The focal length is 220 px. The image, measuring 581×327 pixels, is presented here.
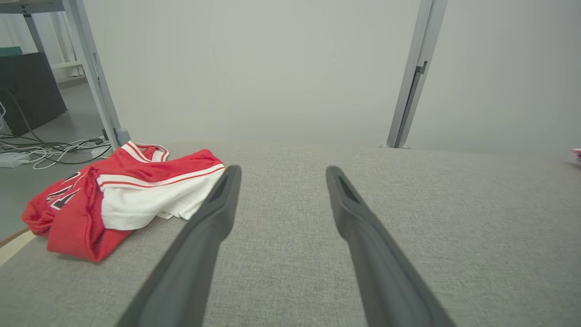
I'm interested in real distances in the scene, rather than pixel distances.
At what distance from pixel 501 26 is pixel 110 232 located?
2.996ft

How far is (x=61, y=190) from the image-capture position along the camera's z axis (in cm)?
27.7

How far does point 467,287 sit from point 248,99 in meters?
0.675

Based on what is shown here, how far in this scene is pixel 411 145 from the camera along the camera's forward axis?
736 mm

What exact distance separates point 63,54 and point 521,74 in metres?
3.907

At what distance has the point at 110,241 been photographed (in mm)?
222

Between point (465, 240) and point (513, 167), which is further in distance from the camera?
point (513, 167)

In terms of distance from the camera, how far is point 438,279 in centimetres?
19.6

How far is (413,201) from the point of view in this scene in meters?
0.283

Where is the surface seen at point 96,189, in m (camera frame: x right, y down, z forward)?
(-0.213, 0.035, 0.237)

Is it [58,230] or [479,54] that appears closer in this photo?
[58,230]

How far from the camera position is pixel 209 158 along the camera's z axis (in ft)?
1.171

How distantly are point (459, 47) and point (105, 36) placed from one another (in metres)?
1.044

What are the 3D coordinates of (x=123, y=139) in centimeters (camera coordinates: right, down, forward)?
(-63.9, -7.0, 83.2)

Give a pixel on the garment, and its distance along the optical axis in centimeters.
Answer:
(136, 195), 24.5 centimeters

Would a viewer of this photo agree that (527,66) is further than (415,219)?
Yes

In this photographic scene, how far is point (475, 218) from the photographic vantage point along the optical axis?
258 mm

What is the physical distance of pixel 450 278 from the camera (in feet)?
0.645
